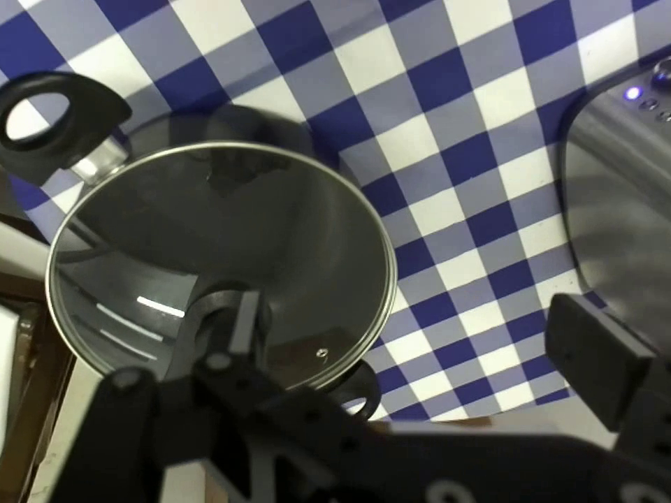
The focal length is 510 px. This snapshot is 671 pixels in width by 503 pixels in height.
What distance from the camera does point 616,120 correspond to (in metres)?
0.40

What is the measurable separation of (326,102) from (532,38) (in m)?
0.17

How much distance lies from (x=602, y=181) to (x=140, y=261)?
37.8cm

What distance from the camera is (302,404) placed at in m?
0.09

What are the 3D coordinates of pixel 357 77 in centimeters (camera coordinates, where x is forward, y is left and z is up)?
(40.4, -1.7, 13.7)

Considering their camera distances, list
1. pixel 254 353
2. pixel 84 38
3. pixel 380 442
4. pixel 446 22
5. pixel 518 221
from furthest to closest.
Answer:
pixel 518 221, pixel 446 22, pixel 84 38, pixel 254 353, pixel 380 442

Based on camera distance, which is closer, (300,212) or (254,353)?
(254,353)

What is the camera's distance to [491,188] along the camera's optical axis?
0.48 m

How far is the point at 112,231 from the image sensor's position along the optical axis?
0.38 meters

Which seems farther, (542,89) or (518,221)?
(518,221)

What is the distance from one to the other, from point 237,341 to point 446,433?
0.175 feet

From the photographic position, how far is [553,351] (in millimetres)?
162

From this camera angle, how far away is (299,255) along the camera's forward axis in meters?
0.44

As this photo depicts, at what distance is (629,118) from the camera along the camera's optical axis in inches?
15.61

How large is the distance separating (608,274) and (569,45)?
203 millimetres

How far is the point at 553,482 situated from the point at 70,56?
400 millimetres

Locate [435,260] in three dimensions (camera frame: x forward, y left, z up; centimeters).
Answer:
(52.3, -10.0, -0.9)

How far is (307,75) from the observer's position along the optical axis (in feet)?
1.31

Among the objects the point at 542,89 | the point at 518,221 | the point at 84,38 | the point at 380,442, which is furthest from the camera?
the point at 518,221

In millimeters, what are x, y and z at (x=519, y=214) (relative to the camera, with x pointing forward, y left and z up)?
(506, -177, 36)

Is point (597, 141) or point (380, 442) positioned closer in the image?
point (380, 442)

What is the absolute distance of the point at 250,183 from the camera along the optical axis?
395mm

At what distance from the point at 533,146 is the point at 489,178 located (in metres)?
0.04
